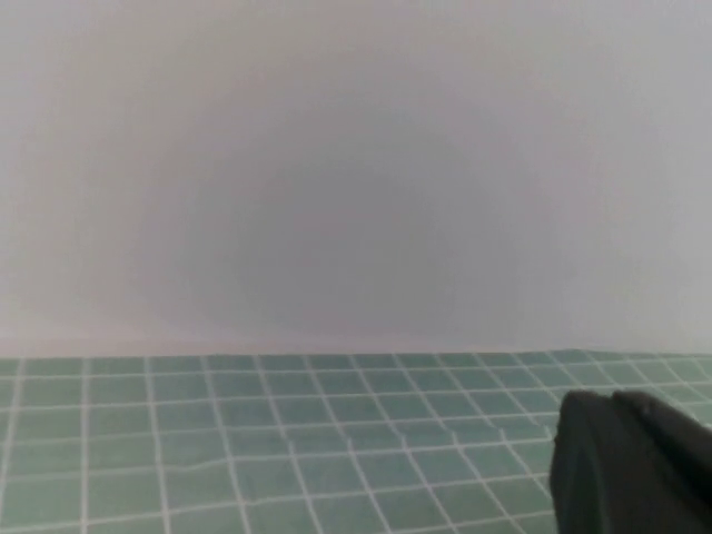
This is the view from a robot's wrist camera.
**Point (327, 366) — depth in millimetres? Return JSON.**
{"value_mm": 637}

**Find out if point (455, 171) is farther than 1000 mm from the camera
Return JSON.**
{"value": false}

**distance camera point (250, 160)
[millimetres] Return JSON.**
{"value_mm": 581}

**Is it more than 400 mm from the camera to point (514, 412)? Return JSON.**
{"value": true}

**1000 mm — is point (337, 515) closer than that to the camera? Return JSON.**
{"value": true}

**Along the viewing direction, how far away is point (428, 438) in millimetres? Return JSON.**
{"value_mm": 556}

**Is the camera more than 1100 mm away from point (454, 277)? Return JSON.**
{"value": false}

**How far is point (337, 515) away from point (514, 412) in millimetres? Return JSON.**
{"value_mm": 220}

